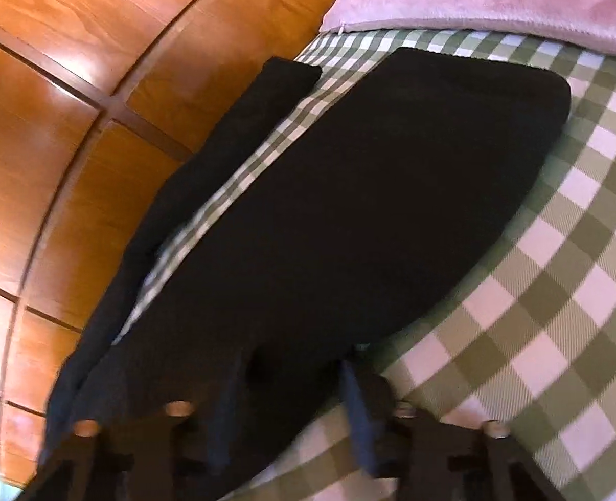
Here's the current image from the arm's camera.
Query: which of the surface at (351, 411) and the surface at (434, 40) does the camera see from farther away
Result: The surface at (434, 40).
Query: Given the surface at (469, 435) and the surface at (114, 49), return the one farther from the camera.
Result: The surface at (114, 49).
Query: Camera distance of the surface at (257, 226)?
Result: 177 mm.
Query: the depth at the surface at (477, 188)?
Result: 106 mm.
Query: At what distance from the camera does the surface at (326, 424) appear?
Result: 113 mm.
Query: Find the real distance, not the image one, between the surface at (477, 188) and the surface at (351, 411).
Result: 93 mm.
